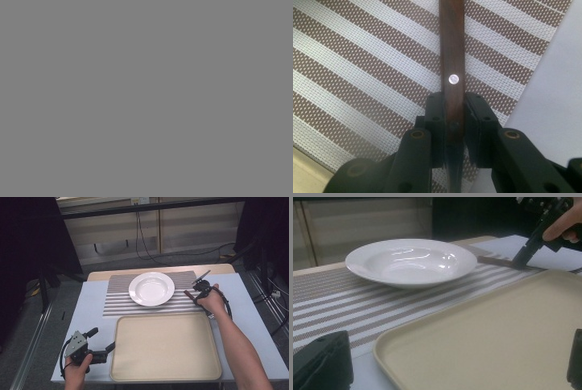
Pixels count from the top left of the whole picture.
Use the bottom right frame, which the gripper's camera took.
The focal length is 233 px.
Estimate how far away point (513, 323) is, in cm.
28.6
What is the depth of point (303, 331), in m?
0.262
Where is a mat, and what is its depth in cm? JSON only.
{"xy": [317, 297], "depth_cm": 33.1}
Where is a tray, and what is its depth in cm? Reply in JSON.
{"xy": [508, 341], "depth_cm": 25.7}
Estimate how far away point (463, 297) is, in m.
0.345
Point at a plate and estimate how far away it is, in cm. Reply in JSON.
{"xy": [410, 260], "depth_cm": 43.9}
